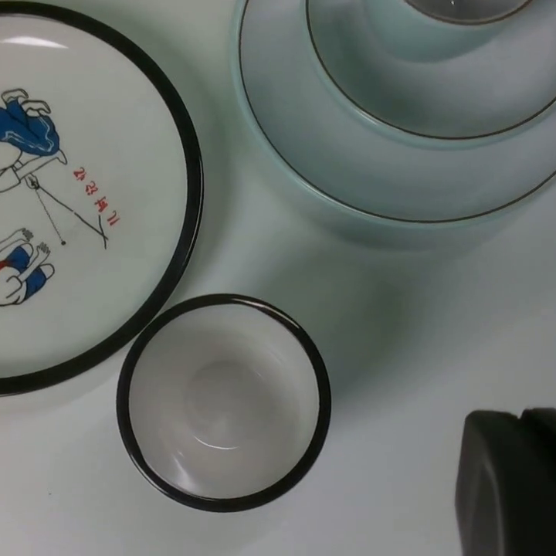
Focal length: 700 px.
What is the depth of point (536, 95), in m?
0.34
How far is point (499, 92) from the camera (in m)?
0.35
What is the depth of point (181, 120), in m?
0.33
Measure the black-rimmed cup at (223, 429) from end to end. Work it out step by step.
True size ≈ 7.6 cm
Edge pixels: (223, 294), (223, 511)
Size in the image = 511 - 294 = 217 px
